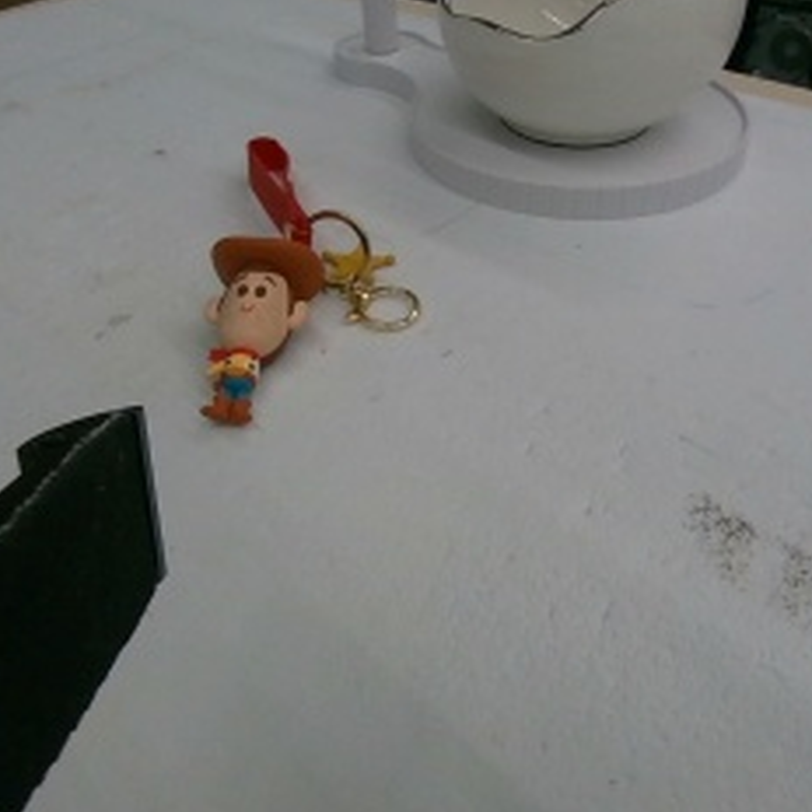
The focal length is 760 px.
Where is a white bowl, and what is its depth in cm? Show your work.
Pixel: (582, 61)
Edges: (453, 66), (722, 66)
Span in the image = 722 - 453 = 269 px
Real span ≈ 11.4 cm
Depth = focal length · real span / span in the image = 760 · 11.4 / 269 = 32.2 cm
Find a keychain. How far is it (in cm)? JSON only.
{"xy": [274, 274], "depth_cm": 26.4}
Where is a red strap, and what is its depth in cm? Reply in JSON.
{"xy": [271, 173], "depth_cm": 33.0}
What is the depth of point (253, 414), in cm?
24.5
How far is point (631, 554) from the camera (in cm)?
20.0
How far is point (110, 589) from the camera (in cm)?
7.8
